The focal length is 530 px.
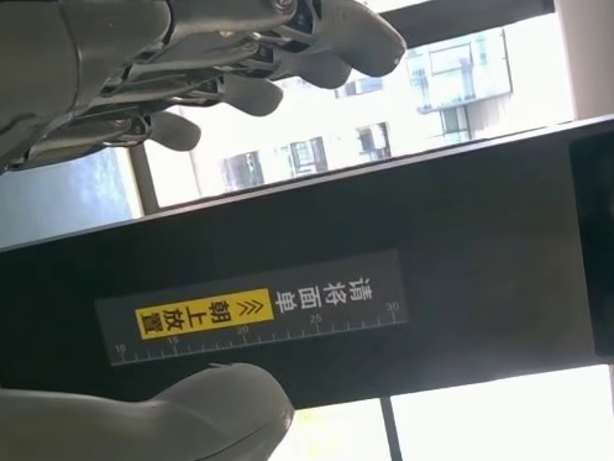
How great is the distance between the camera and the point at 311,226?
0.309 m

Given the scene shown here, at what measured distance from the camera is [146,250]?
31.4 centimetres

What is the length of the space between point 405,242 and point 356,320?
5.4 centimetres

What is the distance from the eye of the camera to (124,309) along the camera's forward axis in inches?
12.60

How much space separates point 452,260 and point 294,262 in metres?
0.088

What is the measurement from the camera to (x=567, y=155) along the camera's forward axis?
0.295 m

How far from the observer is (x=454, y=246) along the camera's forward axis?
30.6cm

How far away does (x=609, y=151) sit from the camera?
11.54 inches

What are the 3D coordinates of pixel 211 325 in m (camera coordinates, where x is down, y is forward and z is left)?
(0.058, 0.320, 0.058)

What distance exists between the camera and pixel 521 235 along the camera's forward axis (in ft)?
0.992

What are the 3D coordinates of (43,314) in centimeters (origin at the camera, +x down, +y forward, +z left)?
(5.4, 32.3, 16.8)

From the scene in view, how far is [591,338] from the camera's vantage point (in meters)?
0.310

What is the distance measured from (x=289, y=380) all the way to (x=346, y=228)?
3.90 inches

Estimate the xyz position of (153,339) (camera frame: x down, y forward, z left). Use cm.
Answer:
(6.8, 32.3, 9.6)

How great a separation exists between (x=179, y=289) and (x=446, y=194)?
16.3cm

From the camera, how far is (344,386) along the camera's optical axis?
32.3 centimetres

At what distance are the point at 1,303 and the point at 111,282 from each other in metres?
0.078

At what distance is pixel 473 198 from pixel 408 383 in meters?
0.114
